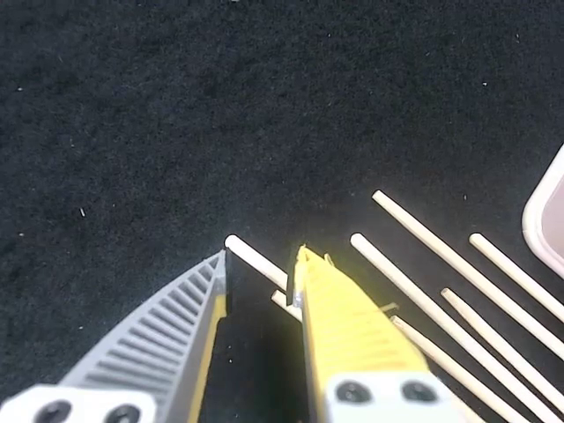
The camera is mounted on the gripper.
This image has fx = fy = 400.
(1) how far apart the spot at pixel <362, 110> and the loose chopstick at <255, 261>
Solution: 8.5cm or so.
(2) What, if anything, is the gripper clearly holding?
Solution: It isn't clearly holding anything, as its fingers are apart.
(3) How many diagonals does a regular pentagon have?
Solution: A regular pentagon has five diagonals.
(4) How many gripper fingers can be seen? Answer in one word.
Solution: Two
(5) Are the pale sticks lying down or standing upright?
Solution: The pale sticks are lying down on the dark surface.
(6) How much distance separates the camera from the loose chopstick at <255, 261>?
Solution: The camera is 16.3cm from the loose chopstick at <255, 261>.
